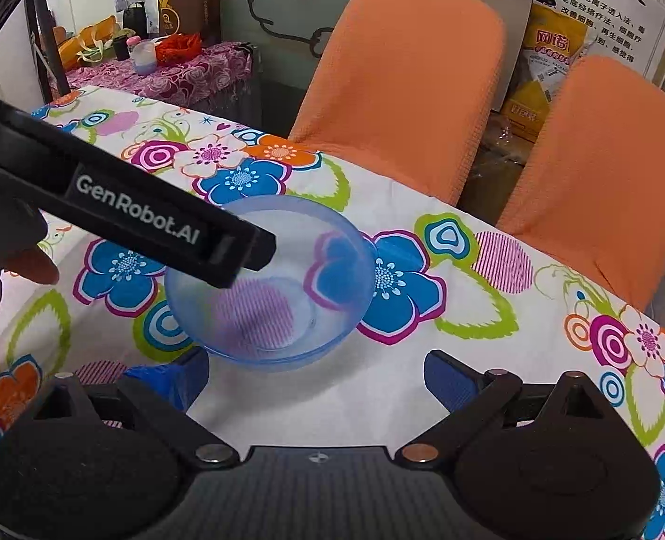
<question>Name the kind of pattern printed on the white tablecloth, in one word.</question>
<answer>Floral</answer>
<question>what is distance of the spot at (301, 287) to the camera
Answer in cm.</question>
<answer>20.9</answer>
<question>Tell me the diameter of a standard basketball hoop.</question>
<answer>A standard basketball hoop is 18 inches (about 46 cm) in diameter.</answer>
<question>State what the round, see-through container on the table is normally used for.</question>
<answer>Holding food</answer>
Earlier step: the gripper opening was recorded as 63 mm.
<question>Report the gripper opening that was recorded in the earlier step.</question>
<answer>The gripper opening was recorded as 63 mm.</answer>
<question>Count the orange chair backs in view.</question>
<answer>There are two orange chair backs.</answer>
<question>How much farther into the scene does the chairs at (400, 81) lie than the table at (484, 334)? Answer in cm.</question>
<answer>38.8</answer>
